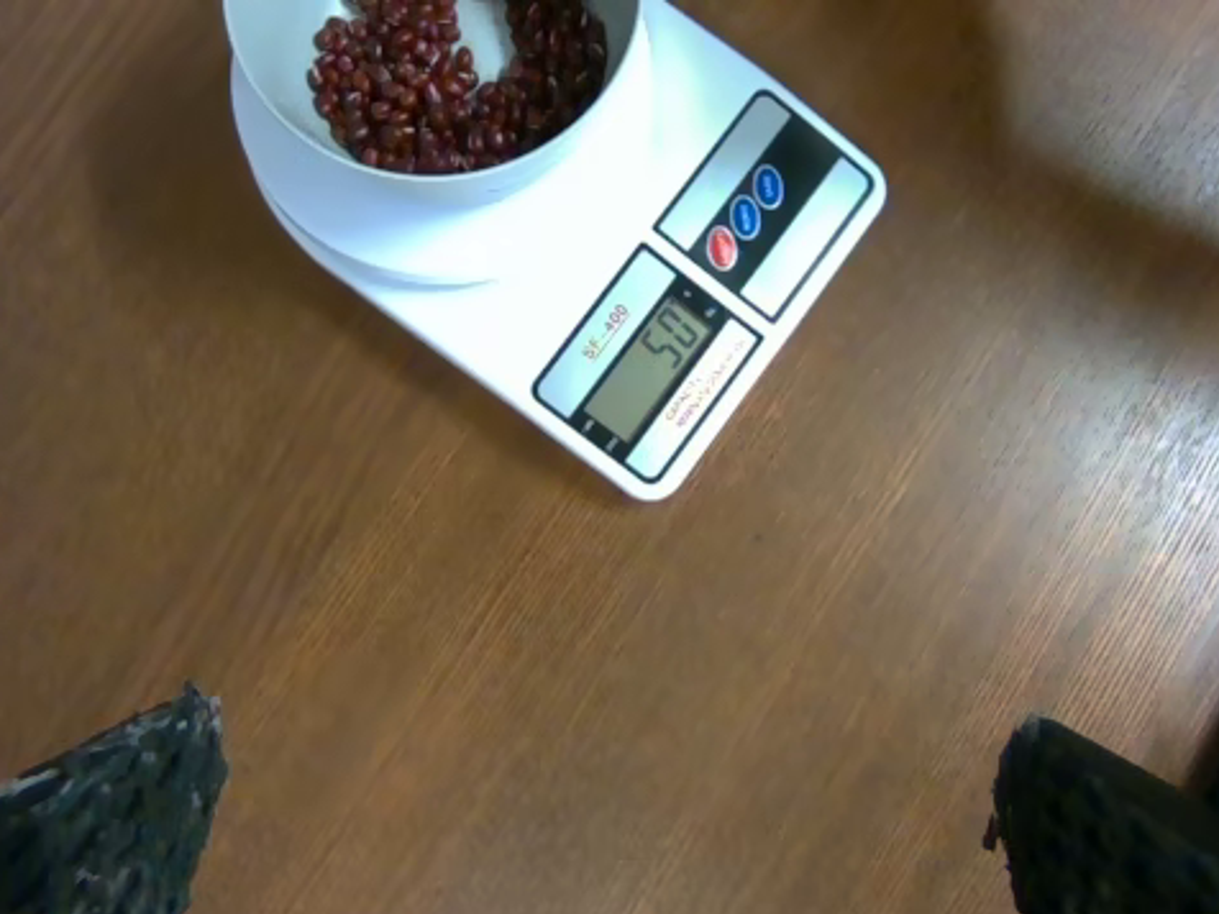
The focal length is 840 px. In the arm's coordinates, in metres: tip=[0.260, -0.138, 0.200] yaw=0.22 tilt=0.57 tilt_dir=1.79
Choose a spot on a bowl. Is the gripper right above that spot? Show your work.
Bowl: pixel (272, 49)
Spot straight below the gripper: (620, 621)
Error right in the image ≈ -0.106 m
Error up in the image ≈ 0.174 m
Image right, in the arm's axes = (cos(yaw), sin(yaw)) = (cos(0.22), sin(0.22)) = (0.976, 0.218)
Image up, in the arm's axes = (-sin(yaw), cos(yaw)) = (-0.218, 0.976)
Move = error right * image right + error up * image up = -0.106 * (0.976, 0.218) + 0.174 * (-0.218, 0.976) = (-0.141, 0.147) m
Goal = tip + move = (0.260, -0.138) + (-0.141, 0.147) = (0.119, 0.009) m
Distance to move = sqrt((-0.141)^2 + 0.147^2) = 0.204 m
Lined up (within 0.02 m)? 0.204 >= 0.02, so no
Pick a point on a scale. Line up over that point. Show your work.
Scale: pixel (659, 257)
Spot straight below the gripper: (620, 621)
Error right in the image ≈ 0.013 m
Error up in the image ≈ 0.129 m
Image right, in the arm's axes = (cos(yaw), sin(yaw)) = (cos(0.22), sin(0.22)) = (0.976, 0.218)
Image up, in the arm's axes = (-sin(yaw), cos(yaw)) = (-0.218, 0.976)
Move = error right * image right + error up * image up = 0.013 * (0.976, 0.218) + 0.129 * (-0.218, 0.976) = (-0.015, 0.129) m
Goal = tip + move = (0.260, -0.138) + (-0.015, 0.129) = (0.245, -0.009) m
Distance to move = sqrt((-0.015)^2 + 0.129^2) = 0.130 m
Lined up to begin with (within 0.02 m)? 0.130 >= 0.02, so no
